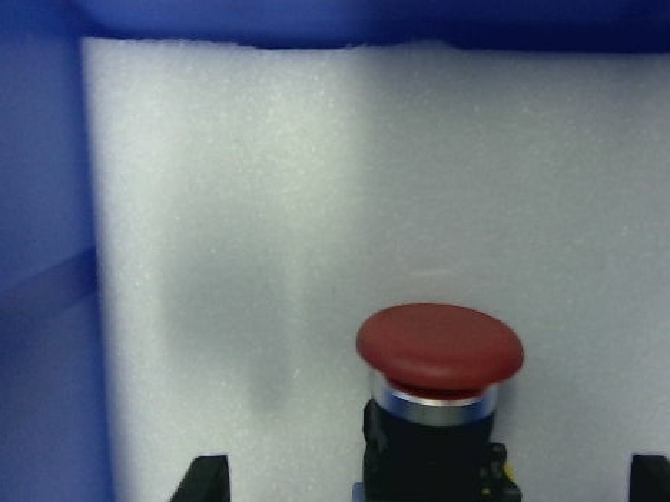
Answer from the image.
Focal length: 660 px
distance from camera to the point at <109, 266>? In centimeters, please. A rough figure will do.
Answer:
18
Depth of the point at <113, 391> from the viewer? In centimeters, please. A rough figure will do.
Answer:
18
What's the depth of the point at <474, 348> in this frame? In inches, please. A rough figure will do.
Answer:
6
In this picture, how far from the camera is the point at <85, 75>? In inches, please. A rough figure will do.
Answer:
7
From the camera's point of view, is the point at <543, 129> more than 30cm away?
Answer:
no
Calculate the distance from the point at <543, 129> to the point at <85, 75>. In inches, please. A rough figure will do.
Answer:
4
